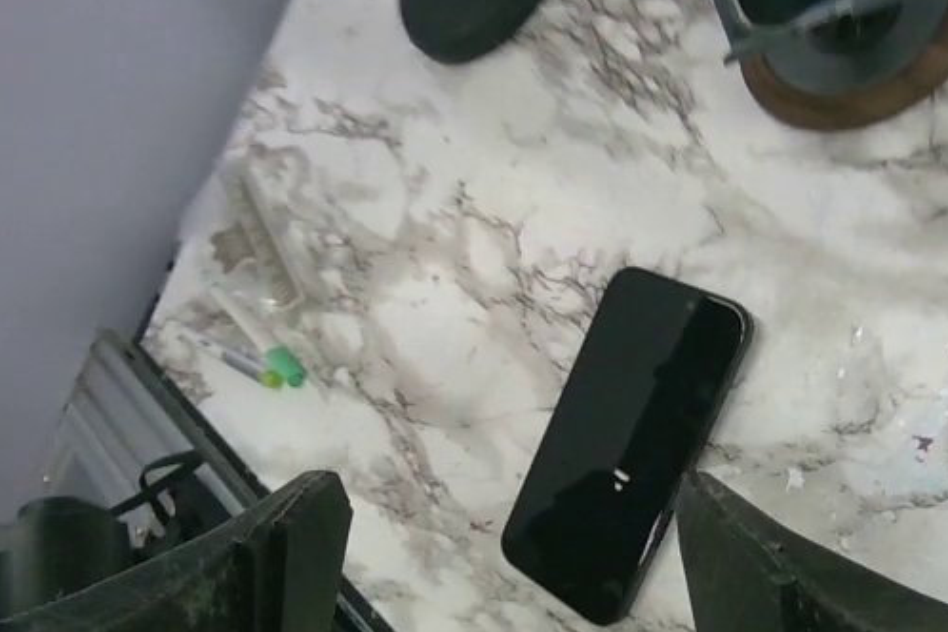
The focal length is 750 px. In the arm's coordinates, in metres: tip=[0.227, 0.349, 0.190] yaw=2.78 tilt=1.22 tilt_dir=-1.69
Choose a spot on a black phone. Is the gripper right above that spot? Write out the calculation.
Black phone: at (665, 345)
Spot straight below the gripper: (771, 542)
Offset right in the picture: about -0.032 m
Offset up in the picture: about 0.082 m
Picture right, in the arm's axes = (cos(yaw), sin(yaw)) = (cos(2.78), sin(2.78)) = (-0.935, 0.354)
Picture up, in the arm's axes = (-sin(yaw), cos(yaw)) = (-0.354, -0.935)
Move = offset right * picture right + offset up * picture up = -0.032 * (-0.935, 0.354) + 0.082 * (-0.354, -0.935) = (0.001, -0.088) m
New position = tip + move = (0.227, 0.349) + (0.001, -0.088) = (0.228, 0.261) m
Distance to move = sqrt(0.001^2 + (-0.088)^2) = 0.088 m
Lined up (within 0.02 m)? 0.088 >= 0.02, so no
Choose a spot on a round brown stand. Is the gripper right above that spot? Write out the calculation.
Round brown stand: at (880, 101)
Spot straight below the gripper: (771, 542)
Offset right in the picture: about 0.063 m
Offset up in the picture: about 0.162 m
Picture right, in the arm's axes = (cos(yaw), sin(yaw)) = (cos(2.78), sin(2.78)) = (-0.935, 0.354)
Picture up, in the arm's axes = (-sin(yaw), cos(yaw)) = (-0.354, -0.935)
Move = offset right * picture right + offset up * picture up = 0.063 * (-0.935, 0.354) + 0.162 * (-0.354, -0.935) = (-0.116, -0.129) m
New position = tip + move = (0.227, 0.349) + (-0.116, -0.129) = (0.111, 0.220) m
Distance to move = sqrt((-0.116)^2 + (-0.129)^2) = 0.173 m
Lined up (within 0.02 m)? 0.173 >= 0.02, so no
